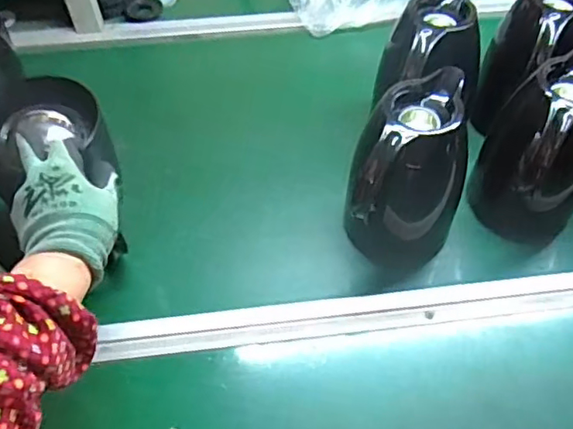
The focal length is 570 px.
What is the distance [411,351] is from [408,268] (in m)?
0.103

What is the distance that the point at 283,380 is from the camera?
23.17 inches

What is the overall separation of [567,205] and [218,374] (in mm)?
445

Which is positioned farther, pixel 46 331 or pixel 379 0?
pixel 379 0

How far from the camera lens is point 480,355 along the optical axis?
61.0 cm

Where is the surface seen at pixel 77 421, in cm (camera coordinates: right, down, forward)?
(-19.9, 19.7, 54.9)

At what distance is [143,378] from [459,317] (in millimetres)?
346

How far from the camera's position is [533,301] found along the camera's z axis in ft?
2.153

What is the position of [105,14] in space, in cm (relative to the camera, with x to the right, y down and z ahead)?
(-30.0, -33.3, 95.2)

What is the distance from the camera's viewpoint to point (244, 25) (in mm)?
969

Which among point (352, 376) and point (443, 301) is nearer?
point (352, 376)

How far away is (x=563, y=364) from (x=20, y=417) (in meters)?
0.517

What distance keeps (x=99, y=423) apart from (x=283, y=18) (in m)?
0.697

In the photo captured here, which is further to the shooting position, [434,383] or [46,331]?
[434,383]

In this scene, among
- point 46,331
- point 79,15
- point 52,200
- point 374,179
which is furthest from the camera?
point 79,15

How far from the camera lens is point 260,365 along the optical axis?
59.6cm

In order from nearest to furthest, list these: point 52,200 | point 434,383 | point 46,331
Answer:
point 46,331, point 52,200, point 434,383

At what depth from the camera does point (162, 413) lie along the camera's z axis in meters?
0.566

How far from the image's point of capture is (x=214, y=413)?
1.870ft

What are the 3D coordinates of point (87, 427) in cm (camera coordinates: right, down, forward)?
(-18.8, 20.3, 54.8)

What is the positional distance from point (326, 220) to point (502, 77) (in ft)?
0.958

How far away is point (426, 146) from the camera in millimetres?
565

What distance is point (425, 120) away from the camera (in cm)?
57.6
